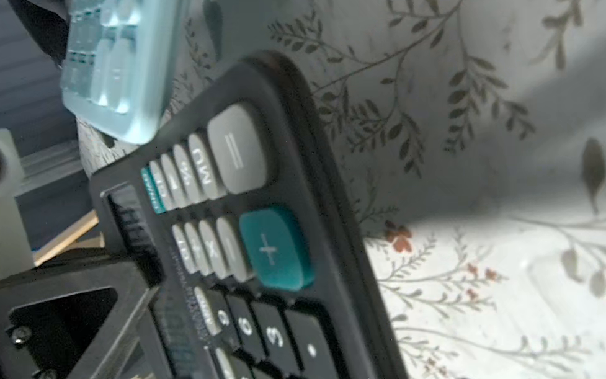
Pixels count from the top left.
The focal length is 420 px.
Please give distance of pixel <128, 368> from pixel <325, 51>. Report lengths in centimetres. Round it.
17 centimetres.
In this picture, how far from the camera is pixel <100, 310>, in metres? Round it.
0.19 metres.
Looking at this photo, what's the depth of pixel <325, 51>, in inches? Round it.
6 inches.
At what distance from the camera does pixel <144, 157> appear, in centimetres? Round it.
15 centimetres.
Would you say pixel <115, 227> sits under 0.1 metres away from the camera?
No.
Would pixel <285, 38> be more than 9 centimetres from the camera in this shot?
Yes.
